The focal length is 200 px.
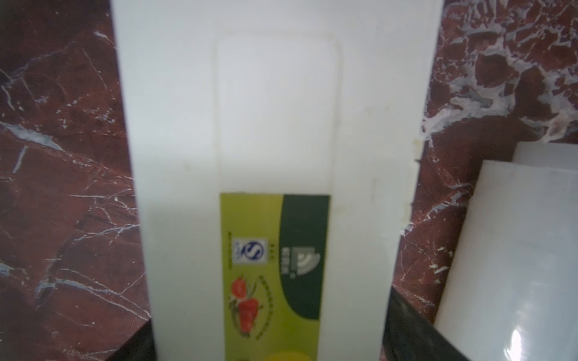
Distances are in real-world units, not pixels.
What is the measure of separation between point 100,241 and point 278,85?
0.603 feet

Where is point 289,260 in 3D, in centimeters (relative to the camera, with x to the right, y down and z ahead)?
(0.2, 2.3, 6.2)

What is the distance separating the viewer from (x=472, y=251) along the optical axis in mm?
137

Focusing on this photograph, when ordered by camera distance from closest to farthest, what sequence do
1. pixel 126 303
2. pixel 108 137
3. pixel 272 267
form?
pixel 272 267
pixel 108 137
pixel 126 303

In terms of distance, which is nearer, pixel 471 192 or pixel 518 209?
pixel 518 209

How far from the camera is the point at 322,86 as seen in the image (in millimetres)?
53

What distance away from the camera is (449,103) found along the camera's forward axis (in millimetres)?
143

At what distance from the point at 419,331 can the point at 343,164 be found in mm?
56

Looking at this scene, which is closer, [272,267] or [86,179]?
[272,267]

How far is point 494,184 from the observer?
12.7 cm

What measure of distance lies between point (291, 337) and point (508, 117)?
20.0cm

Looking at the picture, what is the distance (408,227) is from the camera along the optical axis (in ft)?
0.527

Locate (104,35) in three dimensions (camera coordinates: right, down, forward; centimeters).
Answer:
(-11.4, -8.4, 12.8)

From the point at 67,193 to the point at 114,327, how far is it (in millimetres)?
109

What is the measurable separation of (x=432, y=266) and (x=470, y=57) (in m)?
0.148

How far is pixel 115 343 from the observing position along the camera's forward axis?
6.74 inches

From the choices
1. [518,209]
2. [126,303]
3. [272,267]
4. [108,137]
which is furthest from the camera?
[126,303]

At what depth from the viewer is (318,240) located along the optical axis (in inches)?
2.40

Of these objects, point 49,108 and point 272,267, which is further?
point 49,108

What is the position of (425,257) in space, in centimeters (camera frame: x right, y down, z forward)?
(11.6, 6.1, 16.7)

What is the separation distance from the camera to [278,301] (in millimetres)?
65

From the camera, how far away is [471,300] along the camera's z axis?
136 mm

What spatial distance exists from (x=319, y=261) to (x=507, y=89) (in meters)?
0.186
